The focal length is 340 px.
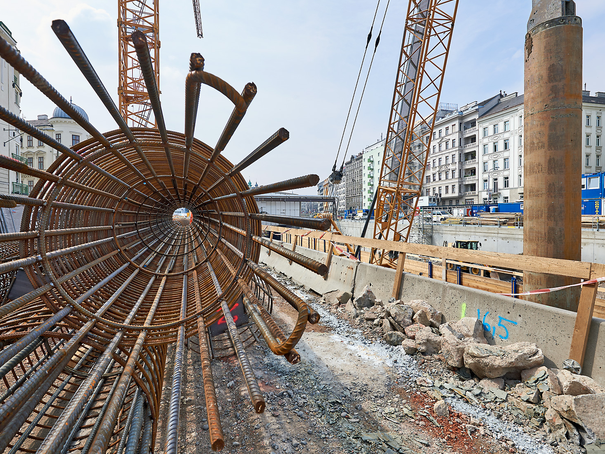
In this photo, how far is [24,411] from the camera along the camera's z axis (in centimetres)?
185

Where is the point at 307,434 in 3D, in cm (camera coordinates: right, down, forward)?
(5, 227, 381)

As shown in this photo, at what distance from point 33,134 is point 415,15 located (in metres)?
16.3

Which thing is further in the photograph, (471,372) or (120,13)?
(120,13)

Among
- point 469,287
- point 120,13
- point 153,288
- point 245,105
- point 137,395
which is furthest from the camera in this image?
point 120,13

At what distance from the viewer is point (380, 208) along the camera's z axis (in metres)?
17.0

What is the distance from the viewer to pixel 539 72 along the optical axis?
17.4 feet

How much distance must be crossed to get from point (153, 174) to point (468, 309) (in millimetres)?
5441

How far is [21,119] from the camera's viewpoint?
2081 millimetres

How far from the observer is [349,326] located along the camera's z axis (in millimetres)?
7263

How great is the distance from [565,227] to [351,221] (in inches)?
1543

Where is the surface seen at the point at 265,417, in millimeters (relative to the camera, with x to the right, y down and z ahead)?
(-436, 2238, 4094)

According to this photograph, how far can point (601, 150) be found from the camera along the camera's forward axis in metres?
48.6

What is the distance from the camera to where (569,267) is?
446 cm

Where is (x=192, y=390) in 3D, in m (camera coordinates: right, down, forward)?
(-1.47, 2.18, 4.64)

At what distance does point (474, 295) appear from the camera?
584 cm

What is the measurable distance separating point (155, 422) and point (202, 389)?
190 cm

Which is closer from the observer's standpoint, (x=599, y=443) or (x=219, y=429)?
(x=219, y=429)

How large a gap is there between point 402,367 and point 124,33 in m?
26.3

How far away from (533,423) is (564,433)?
12.5 inches

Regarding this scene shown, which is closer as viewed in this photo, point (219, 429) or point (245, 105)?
point (219, 429)

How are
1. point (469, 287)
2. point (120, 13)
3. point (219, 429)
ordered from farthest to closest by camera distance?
1. point (120, 13)
2. point (469, 287)
3. point (219, 429)

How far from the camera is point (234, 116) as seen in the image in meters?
2.13
